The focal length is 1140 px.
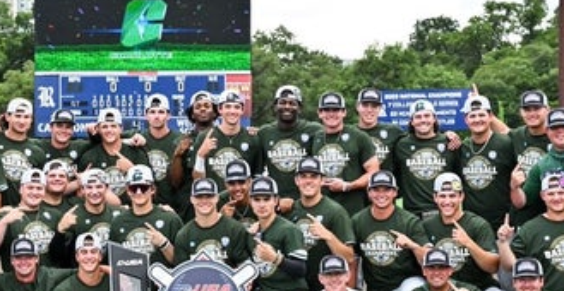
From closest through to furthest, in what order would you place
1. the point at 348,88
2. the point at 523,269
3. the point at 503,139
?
1. the point at 523,269
2. the point at 503,139
3. the point at 348,88

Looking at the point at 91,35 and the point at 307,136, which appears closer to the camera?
the point at 307,136

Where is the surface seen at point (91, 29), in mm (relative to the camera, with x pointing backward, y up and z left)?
(-17039, 1732, 2849)

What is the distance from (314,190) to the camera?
28.4 feet

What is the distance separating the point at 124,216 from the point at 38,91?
867cm

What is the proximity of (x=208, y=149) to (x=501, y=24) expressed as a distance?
64.7 m

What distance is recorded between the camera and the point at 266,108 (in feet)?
157

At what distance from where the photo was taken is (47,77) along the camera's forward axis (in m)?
17.0

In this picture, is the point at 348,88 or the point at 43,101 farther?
the point at 348,88

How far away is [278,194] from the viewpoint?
9.36 m

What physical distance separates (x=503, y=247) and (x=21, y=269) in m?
3.49

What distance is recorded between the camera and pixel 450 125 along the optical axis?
33.8 meters

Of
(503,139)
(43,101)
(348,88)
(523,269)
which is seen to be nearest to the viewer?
(523,269)

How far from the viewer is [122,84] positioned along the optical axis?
1700cm

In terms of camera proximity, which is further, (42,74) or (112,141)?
(42,74)

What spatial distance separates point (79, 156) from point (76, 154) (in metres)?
0.05

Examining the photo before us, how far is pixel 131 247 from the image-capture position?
851 centimetres

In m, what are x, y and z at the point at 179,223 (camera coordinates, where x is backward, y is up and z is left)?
(-8.73, -0.60, 0.79)

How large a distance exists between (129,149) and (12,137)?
3.25 ft

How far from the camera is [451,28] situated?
77144 mm

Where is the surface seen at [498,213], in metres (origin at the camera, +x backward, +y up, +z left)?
(-9.26, -0.55, -1.74)

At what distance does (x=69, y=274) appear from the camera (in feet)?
27.4

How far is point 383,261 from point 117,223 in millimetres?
2030
